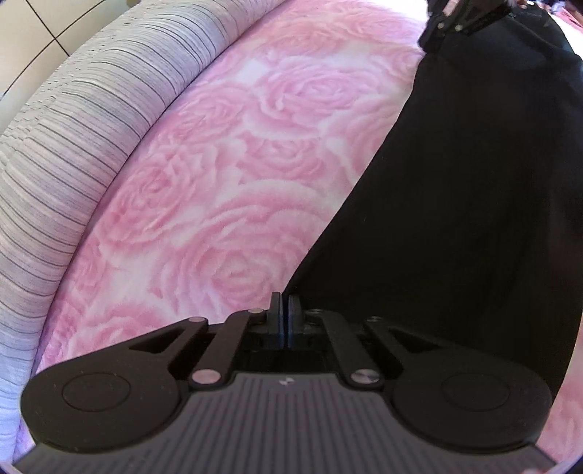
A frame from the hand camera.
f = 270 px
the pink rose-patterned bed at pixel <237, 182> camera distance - 198 mm.
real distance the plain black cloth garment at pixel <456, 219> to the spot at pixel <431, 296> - 53 mm.
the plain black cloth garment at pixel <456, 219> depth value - 150 mm.
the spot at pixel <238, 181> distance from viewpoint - 198 mm.
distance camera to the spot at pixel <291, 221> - 177 mm.
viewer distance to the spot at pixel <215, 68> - 268 mm.
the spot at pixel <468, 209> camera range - 150 mm.
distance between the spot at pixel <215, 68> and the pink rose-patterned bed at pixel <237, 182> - 186 mm.
